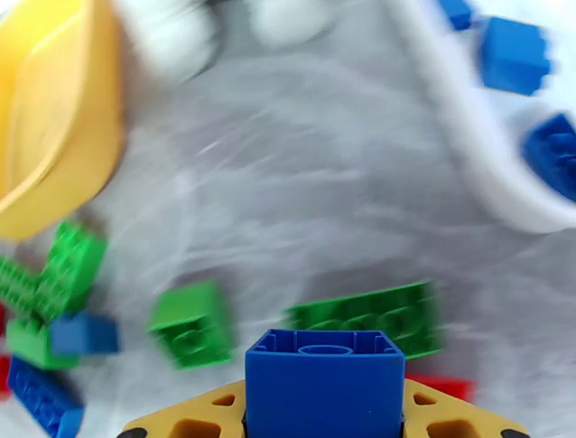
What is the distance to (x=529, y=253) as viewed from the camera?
0.163 meters

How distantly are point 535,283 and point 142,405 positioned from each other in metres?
0.224

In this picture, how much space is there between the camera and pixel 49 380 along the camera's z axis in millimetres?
194

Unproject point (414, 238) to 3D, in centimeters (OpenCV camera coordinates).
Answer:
(6.1, 1.0, 17.9)

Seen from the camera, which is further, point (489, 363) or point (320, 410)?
point (489, 363)

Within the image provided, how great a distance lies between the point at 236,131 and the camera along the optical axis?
0.217 meters

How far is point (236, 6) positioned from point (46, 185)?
0.181m

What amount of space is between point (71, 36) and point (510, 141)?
37.6 centimetres

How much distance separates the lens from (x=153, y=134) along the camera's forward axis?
23.2 cm

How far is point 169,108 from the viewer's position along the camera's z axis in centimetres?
23.4

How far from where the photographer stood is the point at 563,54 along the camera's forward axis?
18.0 cm

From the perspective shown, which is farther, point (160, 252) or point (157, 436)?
point (160, 252)

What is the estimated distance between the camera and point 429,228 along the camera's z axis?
0.179m

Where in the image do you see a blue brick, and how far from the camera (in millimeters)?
[325,387], 67 millimeters

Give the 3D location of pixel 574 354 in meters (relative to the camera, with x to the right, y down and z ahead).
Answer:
(0.145, 0.072, 0.143)

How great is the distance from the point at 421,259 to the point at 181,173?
141 mm

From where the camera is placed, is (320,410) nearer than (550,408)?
Yes

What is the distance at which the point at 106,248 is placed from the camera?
0.218 metres
